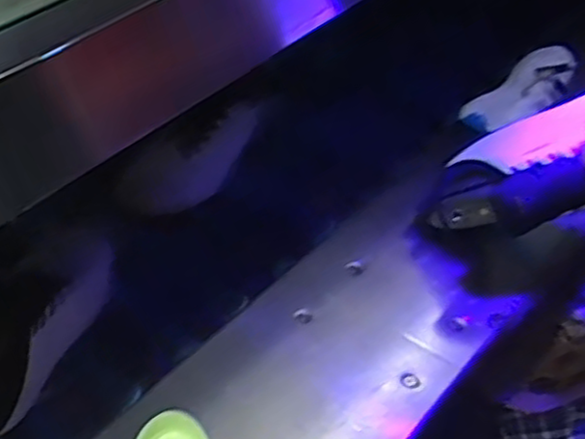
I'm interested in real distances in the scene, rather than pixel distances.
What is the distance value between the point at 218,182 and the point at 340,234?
8.67 inches

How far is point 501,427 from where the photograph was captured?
100.9 centimetres

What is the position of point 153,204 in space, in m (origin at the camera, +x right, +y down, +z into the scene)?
(-0.207, -0.022, 1.086)

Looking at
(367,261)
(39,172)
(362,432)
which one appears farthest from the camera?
(367,261)

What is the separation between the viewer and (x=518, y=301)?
90.3 cm

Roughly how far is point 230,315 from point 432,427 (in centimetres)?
35.5

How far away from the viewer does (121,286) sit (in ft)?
2.823

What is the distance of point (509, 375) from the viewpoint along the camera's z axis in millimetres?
1052

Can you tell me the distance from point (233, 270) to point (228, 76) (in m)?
0.276

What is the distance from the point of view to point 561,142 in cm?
87.8

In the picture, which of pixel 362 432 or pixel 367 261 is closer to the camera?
pixel 362 432

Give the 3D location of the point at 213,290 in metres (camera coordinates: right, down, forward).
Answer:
(-0.100, 0.090, 0.921)

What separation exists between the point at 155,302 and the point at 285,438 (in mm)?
247

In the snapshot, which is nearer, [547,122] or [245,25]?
[547,122]

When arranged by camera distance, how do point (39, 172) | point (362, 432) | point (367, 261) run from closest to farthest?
1. point (362, 432)
2. point (39, 172)
3. point (367, 261)

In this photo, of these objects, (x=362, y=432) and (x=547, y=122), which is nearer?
(x=362, y=432)

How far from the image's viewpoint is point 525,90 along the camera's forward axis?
1.210 m

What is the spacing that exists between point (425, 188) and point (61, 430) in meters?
0.557

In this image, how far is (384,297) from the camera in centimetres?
91.8

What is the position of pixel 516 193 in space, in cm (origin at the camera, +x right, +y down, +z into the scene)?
(25.5, -2.6, 90.2)

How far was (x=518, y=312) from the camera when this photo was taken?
0.897 m

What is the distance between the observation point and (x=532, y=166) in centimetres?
89.1

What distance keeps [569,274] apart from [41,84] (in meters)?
0.695
